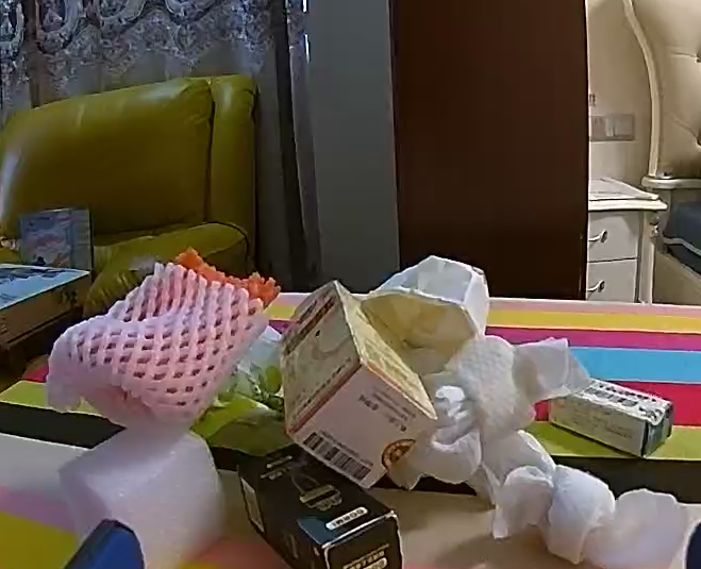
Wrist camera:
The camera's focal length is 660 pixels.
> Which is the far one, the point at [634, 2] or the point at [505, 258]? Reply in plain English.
When the point at [634, 2] and the point at [505, 258] are compared by camera distance, the farther is the point at [634, 2].
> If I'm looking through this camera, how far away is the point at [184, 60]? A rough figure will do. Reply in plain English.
The z-distance from the camera to the point at [184, 60] is 193 cm.
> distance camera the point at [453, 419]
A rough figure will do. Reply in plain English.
The distance from the camera to the point at [453, 419] is 32 cm.
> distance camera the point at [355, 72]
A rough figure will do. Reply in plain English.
The point at [355, 72] is at a depth of 168 cm.
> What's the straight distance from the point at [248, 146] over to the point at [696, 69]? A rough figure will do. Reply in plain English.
Measured in 3D, the distance from the point at [248, 146] to the point at [696, 69] is 140 cm.
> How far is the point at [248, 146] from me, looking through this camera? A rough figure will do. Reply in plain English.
The point at [248, 146] has a depth from the camera of 180 cm.
